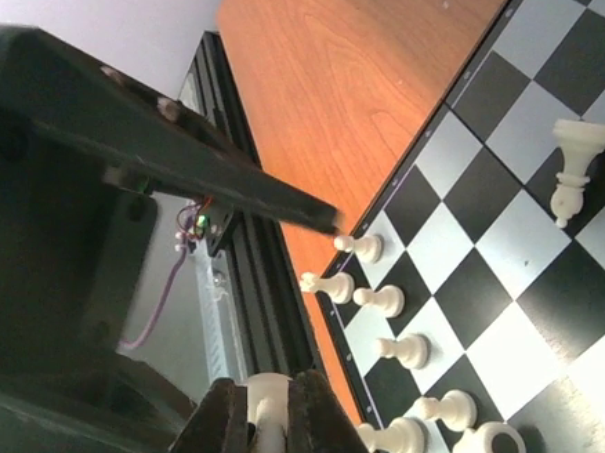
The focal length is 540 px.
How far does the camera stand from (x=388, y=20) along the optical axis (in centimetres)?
35.9

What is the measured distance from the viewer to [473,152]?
0.248 m

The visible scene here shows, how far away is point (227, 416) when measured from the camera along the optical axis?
2.88 inches

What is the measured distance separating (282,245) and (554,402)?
279mm

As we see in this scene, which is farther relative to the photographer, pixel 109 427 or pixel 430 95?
pixel 430 95

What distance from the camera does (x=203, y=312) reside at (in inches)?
22.08

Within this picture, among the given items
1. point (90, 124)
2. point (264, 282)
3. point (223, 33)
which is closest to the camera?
point (90, 124)

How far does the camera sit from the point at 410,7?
340 millimetres

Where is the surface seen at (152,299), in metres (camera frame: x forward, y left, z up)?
(0.735, 0.207, -0.100)

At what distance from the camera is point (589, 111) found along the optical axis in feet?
0.662

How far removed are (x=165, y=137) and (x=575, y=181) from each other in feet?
0.483

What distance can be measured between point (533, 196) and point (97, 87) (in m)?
0.170

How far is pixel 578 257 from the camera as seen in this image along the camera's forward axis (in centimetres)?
19.5

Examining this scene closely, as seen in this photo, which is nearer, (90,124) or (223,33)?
(90,124)

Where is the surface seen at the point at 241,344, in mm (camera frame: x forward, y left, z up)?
(466, 53, -101)

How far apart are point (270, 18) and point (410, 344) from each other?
16.15 inches

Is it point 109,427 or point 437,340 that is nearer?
point 109,427

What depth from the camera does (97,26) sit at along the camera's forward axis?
0.760m

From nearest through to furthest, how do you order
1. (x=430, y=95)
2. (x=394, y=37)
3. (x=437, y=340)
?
(x=437, y=340), (x=430, y=95), (x=394, y=37)

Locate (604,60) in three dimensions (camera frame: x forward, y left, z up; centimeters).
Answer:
(20.0, -10.8, 6.0)

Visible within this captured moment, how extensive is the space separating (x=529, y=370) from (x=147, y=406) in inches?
5.45

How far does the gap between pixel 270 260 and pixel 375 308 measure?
0.185 metres

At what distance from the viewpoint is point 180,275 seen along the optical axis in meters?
0.655
